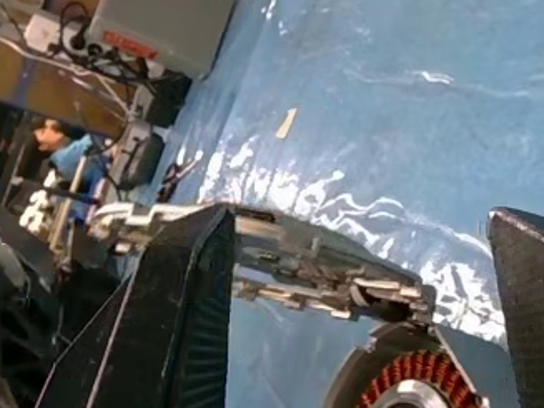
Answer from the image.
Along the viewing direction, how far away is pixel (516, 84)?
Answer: roughly 23.7 cm
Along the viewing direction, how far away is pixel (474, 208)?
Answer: roughly 23.6 cm
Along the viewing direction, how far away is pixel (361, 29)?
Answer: roughly 40.6 cm
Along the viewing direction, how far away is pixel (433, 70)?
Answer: roughly 30.1 cm
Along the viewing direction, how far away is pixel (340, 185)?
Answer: roughly 35.4 cm
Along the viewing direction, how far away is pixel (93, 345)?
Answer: roughly 7.1 cm
